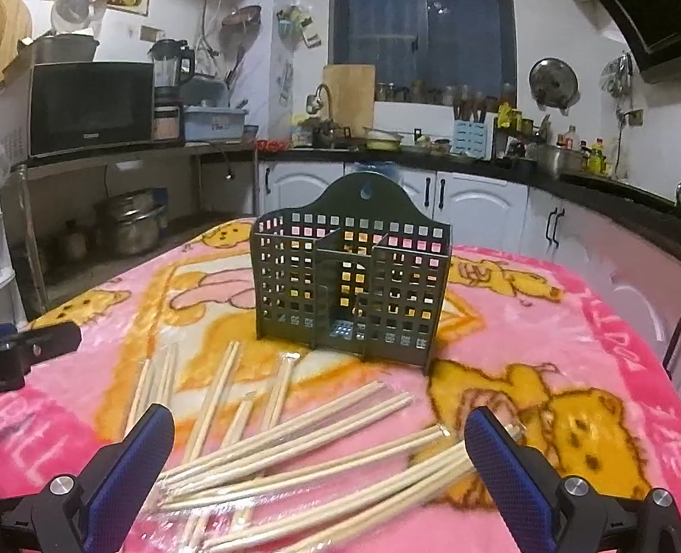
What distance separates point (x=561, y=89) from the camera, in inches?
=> Depth: 60 inches.
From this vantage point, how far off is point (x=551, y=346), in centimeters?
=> That's 35 centimeters.
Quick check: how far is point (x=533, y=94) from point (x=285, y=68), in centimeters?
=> Just about 146 centimeters.
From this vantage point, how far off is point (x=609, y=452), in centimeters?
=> 20 centimeters or so.
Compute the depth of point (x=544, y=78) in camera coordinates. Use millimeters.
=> About 1542 millimeters.
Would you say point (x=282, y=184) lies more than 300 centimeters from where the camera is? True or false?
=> false
